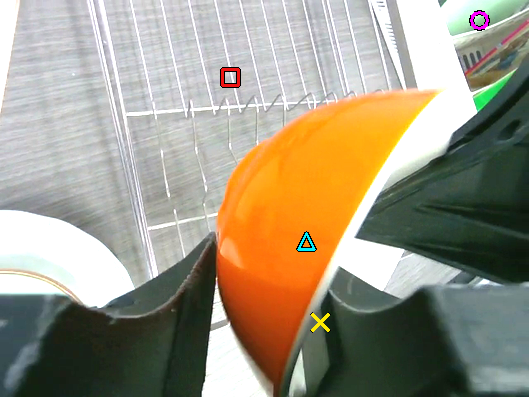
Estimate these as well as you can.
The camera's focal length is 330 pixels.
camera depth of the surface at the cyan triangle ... 7.5cm
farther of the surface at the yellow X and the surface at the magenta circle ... the surface at the magenta circle
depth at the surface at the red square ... 37.8cm
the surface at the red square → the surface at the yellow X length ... 34.9cm
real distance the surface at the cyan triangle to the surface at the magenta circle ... 57.0cm
